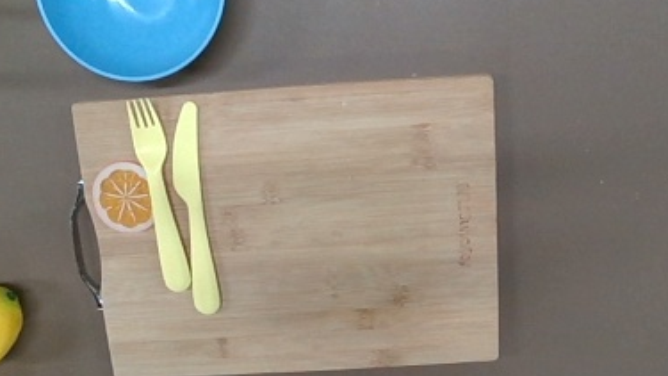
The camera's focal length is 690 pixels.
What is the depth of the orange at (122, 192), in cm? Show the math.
Real size ≈ 5.5 cm
Edge pixels: (122, 163), (122, 230)
Size in the image = 230 − 163 = 67 px
Distance = focal length × real size / size in the image = 690 × 5.5 / 67 = 56.6 cm
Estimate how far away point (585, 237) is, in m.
0.570
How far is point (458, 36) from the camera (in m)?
0.537
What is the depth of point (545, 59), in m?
0.539
